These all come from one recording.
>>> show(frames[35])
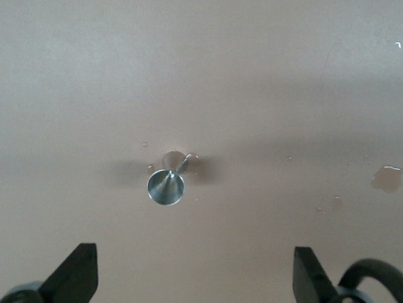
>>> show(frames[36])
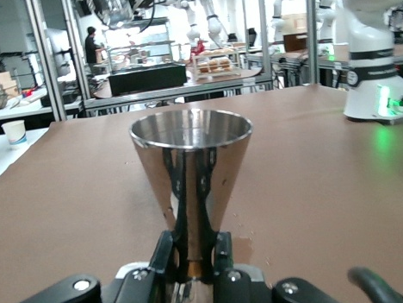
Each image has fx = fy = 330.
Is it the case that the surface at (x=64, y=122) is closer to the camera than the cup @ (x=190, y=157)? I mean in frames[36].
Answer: No.
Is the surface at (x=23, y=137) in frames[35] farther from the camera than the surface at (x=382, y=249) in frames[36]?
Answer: Yes.
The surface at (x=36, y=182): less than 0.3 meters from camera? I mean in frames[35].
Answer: No.
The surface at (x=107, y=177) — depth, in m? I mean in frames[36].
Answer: 0.749
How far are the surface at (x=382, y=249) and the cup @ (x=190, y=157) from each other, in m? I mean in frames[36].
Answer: 0.387
